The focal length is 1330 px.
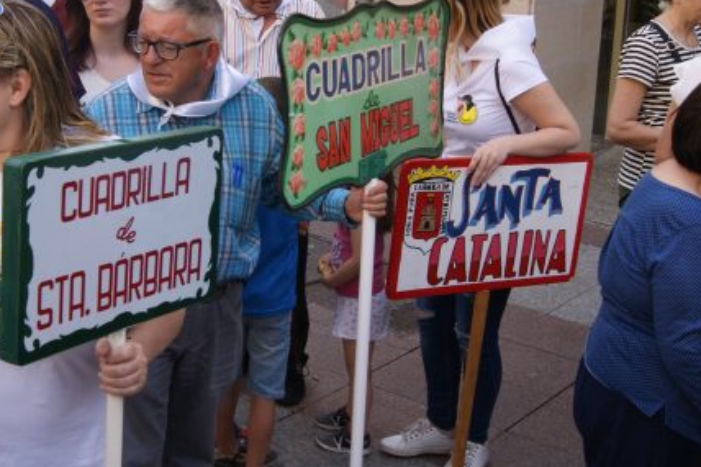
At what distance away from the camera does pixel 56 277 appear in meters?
2.50

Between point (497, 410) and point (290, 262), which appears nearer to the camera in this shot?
point (290, 262)

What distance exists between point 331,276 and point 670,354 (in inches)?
80.1

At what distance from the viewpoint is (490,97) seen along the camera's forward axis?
479cm

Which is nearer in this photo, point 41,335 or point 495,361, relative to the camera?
point 41,335

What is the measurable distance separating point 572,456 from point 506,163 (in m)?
1.47

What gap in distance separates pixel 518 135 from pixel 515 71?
0.23m

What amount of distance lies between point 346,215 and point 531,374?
2241 millimetres

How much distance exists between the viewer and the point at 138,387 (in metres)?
2.72

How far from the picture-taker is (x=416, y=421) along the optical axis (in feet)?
17.6

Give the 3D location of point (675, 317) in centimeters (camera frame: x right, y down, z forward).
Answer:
(77, 20, 324)

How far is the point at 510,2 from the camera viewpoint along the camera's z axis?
958 centimetres

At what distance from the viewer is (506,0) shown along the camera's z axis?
31.2 feet

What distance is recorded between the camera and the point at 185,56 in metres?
3.61

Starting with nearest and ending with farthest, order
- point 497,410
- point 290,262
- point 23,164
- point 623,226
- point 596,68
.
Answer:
point 23,164 < point 623,226 < point 290,262 < point 497,410 < point 596,68

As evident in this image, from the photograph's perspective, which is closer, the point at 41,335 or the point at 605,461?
the point at 41,335

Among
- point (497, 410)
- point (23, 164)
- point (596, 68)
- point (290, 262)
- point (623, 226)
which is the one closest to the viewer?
point (23, 164)

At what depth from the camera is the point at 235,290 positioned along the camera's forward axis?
3894 mm

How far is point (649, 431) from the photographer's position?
3395 millimetres

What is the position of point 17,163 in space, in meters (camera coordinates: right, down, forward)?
(-0.60, -0.13, 2.34)

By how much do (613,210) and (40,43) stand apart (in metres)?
6.61

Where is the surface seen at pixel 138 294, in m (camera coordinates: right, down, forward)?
(-0.44, 0.13, 2.75)

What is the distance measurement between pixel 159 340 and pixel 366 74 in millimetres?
1253
